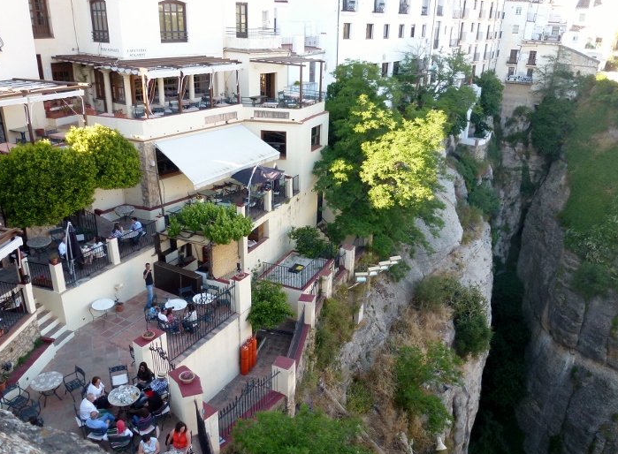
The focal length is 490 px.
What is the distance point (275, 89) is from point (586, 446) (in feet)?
101

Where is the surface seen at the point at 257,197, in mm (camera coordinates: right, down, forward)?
(-2245, -1293, 21672)

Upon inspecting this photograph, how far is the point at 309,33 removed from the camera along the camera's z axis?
31930 mm

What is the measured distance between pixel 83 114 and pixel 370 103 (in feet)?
41.8

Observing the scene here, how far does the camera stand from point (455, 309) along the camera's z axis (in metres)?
27.4

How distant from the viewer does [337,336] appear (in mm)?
19709

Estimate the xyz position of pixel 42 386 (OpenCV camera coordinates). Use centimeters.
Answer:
(-633, 380, 1172)

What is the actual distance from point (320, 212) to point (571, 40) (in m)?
43.2

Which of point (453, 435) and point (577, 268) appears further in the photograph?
point (577, 268)

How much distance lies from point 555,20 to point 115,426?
2643 inches

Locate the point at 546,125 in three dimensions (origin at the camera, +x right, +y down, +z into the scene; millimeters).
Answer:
(21300, -9058, 44228)

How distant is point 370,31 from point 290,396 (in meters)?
27.0

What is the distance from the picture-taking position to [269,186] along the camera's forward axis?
22.8 meters

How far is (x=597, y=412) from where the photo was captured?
32.6 metres

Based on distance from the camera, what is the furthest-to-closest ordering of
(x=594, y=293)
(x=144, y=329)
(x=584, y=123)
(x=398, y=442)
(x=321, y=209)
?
(x=584, y=123)
(x=594, y=293)
(x=321, y=209)
(x=398, y=442)
(x=144, y=329)

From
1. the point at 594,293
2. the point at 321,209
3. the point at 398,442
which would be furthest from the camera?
the point at 594,293

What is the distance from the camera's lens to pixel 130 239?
17.7 metres

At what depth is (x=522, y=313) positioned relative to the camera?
41.6 meters

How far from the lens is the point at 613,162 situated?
3829 centimetres

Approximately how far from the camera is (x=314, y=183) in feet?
85.7

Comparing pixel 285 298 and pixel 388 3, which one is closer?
pixel 285 298

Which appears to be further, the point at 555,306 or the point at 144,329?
the point at 555,306

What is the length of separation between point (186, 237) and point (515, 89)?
43.9 m
